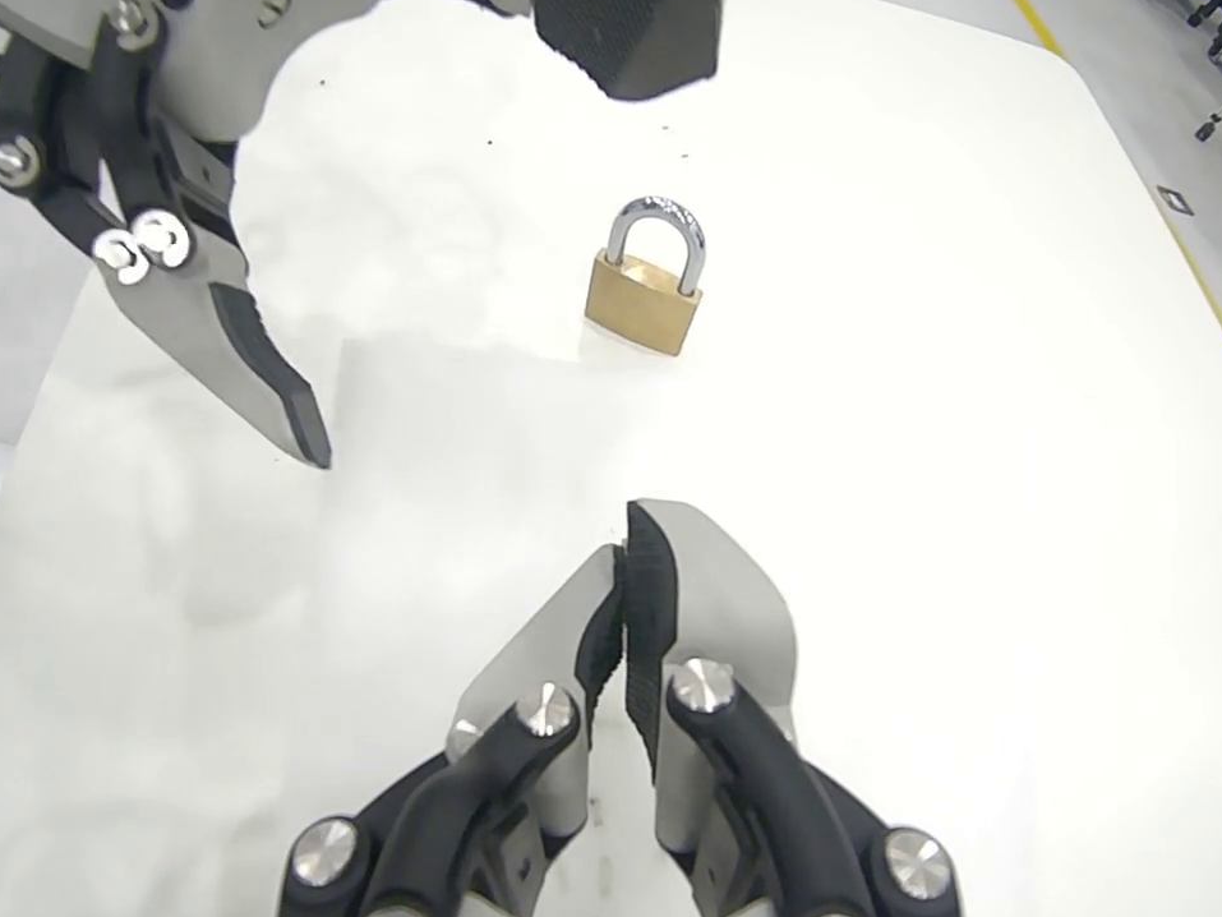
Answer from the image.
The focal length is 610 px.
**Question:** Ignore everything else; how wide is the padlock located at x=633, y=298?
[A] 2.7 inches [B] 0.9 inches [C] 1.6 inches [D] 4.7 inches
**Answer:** C

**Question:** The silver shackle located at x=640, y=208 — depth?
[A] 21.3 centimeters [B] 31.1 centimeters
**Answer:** A

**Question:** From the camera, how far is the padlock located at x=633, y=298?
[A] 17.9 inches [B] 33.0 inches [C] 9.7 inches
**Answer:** C

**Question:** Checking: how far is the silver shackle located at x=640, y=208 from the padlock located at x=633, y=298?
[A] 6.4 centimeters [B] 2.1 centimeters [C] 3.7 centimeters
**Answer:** C

